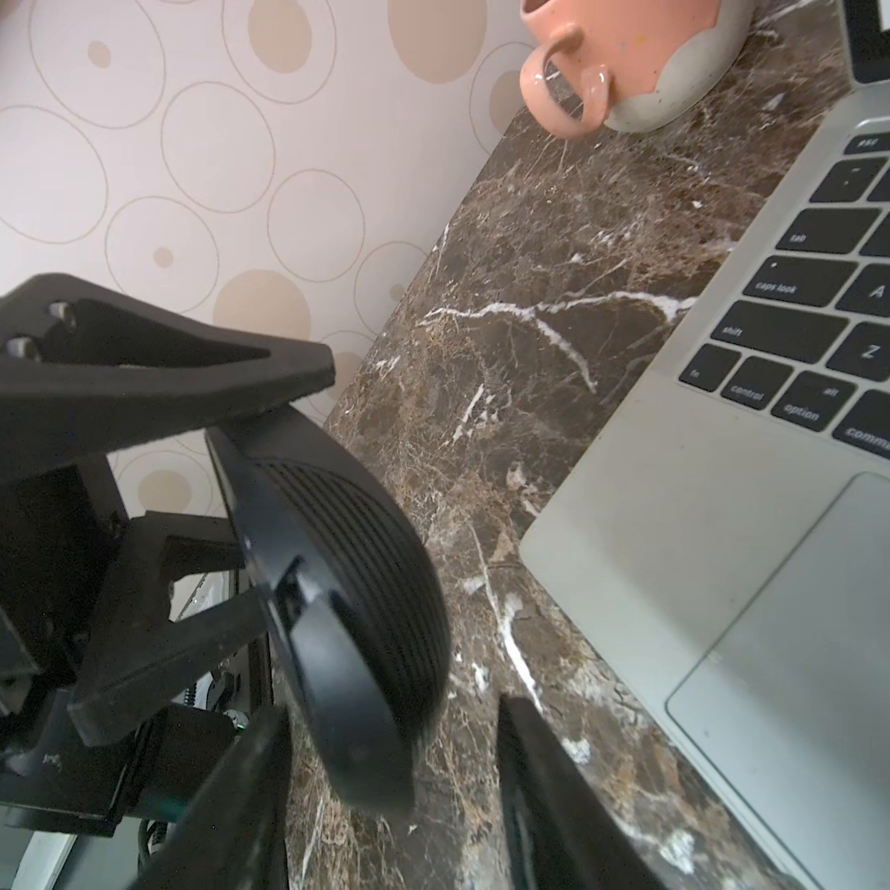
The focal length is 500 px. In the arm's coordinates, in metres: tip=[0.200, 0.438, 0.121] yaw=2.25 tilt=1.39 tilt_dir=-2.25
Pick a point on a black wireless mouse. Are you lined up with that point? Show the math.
Black wireless mouse: at (348, 617)
Where the gripper would land if lowered vertically: (396, 726)
Offset right in the picture ≈ 0.016 m (measured parallel to the ground, though from here the point appears left of the landing spot)
Offset up in the picture ≈ 0.005 m
Picture right, in the arm's axes = (cos(yaw), sin(yaw)) = (cos(2.25), sin(2.25)) = (-0.628, 0.778)
Picture up, in the arm's axes = (-sin(yaw), cos(yaw)) = (-0.778, -0.628)
Move = offset right × picture right + offset up × picture up = 0.016 × (-0.628, 0.778) + 0.005 × (-0.778, -0.628) = (-0.014, 0.009) m
Target = tip + move = (0.200, 0.438) + (-0.014, 0.009) = (0.186, 0.447) m
Distance to move = √((-0.014)² + 0.009²) = 0.017 m
Lined up (within 0.02 m)? 0.017 < 0.02, so yes
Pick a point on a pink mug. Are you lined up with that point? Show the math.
Pink mug: at (608, 70)
Where the gripper would land if lowered vertically: (396, 726)
Offset right in the picture ≈ 0.116 m
Offset up in the picture ≈ 0.278 m
Picture right, in the arm's axes = (cos(yaw), sin(yaw)) = (cos(2.25), sin(2.25)) = (-0.628, 0.778)
Picture up, in the arm's axes = (-sin(yaw), cos(yaw)) = (-0.778, -0.628)
Move = offset right × picture right + offset up × picture up = 0.116 × (-0.628, 0.778) + 0.278 × (-0.778, -0.628) = (-0.289, -0.084) m
Target = tip + move = (0.200, 0.438) + (-0.289, -0.084) = (-0.089, 0.354) m
Distance to move = √((-0.289)² + (-0.084)²) = 0.301 m
Lined up (within 0.02 m)? 0.301 ≥ 0.02, so no
